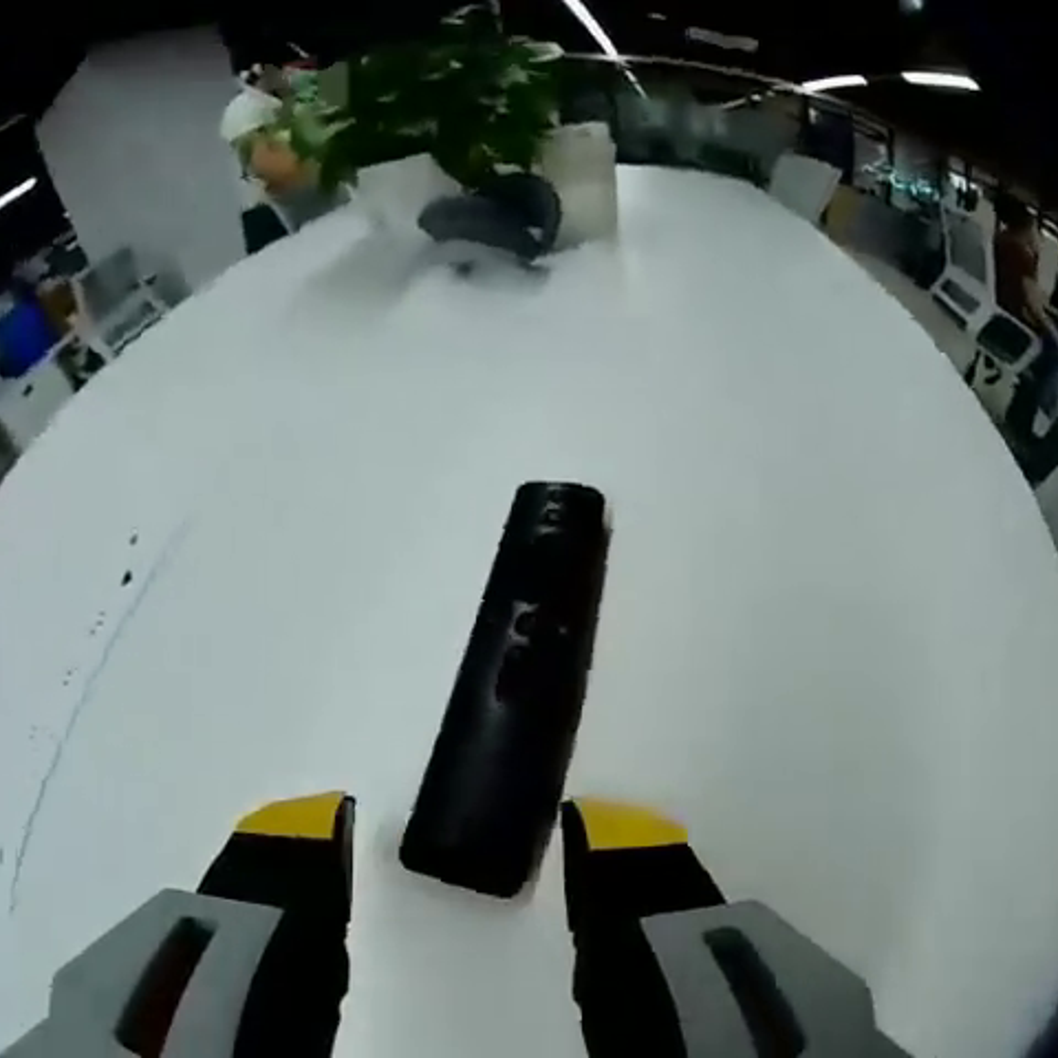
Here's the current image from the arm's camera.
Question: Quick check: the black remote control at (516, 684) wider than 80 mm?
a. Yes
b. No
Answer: b

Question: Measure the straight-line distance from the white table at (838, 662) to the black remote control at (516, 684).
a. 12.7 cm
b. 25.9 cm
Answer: a

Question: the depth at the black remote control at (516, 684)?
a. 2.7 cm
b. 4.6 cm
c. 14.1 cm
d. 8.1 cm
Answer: c

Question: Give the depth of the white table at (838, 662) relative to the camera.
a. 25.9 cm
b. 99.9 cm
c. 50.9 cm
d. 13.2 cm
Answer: d

